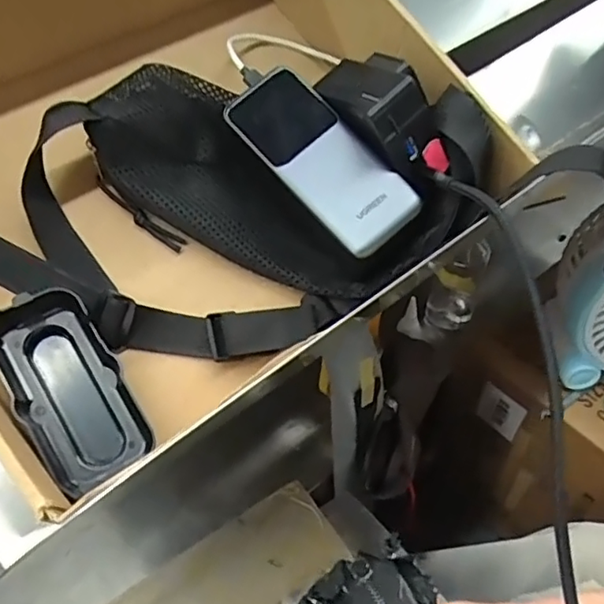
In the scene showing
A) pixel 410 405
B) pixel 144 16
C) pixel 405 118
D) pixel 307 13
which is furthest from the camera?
pixel 410 405

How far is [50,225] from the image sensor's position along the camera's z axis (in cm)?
35.6

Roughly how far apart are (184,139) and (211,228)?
65 millimetres

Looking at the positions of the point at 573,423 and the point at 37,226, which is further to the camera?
the point at 573,423

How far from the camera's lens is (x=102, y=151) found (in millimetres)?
364

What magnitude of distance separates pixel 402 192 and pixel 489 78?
46.3 cm

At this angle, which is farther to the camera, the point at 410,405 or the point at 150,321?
the point at 410,405

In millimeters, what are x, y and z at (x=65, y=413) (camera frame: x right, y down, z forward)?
(-129, 61, 322)

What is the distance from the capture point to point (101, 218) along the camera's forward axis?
14.75 inches

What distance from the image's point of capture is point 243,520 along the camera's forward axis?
0.519 metres

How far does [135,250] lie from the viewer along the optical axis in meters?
0.375

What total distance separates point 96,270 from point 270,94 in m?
0.148

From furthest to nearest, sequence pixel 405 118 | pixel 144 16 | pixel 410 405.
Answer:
pixel 410 405 → pixel 144 16 → pixel 405 118

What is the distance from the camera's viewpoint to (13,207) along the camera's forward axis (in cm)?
35.6

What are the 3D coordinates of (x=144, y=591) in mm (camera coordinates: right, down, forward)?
(-133, 244, 486)

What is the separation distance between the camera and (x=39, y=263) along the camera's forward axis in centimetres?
35.0

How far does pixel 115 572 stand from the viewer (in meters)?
0.689

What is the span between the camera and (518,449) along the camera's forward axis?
2.515 ft

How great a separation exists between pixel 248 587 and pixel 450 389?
45.6 centimetres

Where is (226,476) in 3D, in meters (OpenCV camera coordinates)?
(-0.098, 0.228, 0.759)

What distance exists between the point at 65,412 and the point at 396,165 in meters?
0.230

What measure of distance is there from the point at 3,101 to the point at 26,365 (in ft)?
1.040

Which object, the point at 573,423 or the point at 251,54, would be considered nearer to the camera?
the point at 251,54
